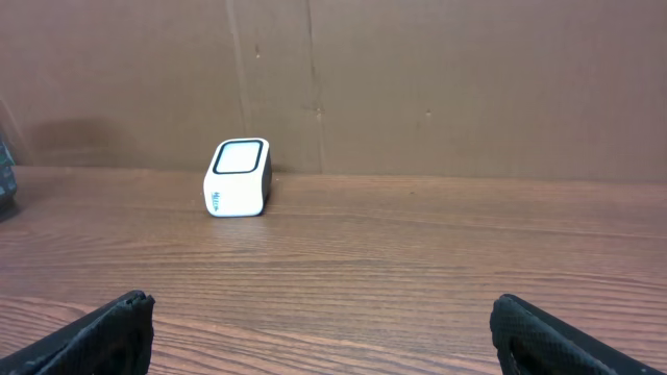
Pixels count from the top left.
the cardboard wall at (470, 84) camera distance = 54 cm
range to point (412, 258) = 40 cm
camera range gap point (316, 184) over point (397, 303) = 27 cm
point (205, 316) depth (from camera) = 34 cm
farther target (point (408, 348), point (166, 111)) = Point (166, 111)
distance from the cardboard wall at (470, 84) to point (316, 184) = 31 cm
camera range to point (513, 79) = 52 cm
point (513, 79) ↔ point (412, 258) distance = 34 cm
